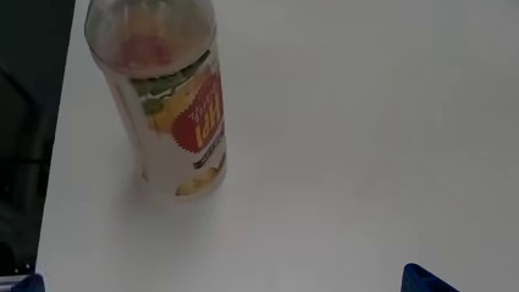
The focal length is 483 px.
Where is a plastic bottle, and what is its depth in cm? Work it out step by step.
Pixel: (159, 63)
Edges: (101, 67), (214, 22)
Span in pixels = sqrt((214 - 101)^2 + (67 - 22)^2) = 122 px
Physical span ≈ 6.1 cm
Distance = focal length * physical span / span in pixels = 483 * 6.1 / 122 = 24.1 cm
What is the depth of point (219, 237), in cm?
33.6
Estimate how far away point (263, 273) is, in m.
0.322
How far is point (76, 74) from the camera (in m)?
0.418
